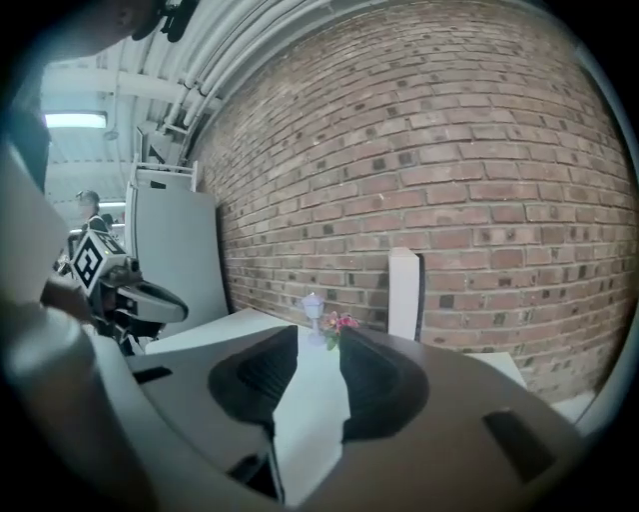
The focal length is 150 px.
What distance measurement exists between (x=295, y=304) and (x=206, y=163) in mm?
1514

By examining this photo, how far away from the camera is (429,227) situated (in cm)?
34.9

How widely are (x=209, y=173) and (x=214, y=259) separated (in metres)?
0.821

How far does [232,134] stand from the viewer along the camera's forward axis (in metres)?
0.816

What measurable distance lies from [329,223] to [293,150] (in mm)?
364

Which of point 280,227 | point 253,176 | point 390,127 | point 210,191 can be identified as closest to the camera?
point 390,127

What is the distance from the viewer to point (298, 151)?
542 mm

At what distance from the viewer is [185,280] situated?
0.696m

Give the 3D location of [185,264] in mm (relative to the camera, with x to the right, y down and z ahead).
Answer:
(-775, 59, 701)

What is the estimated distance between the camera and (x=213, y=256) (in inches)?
33.49

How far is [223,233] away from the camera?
37.58 inches

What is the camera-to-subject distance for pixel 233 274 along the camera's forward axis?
93.0 centimetres

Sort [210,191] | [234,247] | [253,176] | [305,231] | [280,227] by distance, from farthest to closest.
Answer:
1. [210,191]
2. [234,247]
3. [253,176]
4. [280,227]
5. [305,231]

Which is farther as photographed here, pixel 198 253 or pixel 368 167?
pixel 198 253

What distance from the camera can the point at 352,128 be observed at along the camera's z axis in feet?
1.364

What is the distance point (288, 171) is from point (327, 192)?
226 mm

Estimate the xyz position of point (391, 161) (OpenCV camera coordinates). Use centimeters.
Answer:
(21.1, -27.1, 37.6)

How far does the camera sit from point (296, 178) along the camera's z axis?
1.850 ft

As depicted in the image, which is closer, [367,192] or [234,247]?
[367,192]

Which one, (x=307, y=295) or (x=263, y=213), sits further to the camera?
(x=263, y=213)

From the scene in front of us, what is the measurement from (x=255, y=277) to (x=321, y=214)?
522 mm

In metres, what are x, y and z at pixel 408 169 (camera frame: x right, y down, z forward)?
(0.250, -0.238, 0.355)

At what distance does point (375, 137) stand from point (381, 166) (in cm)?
10.3
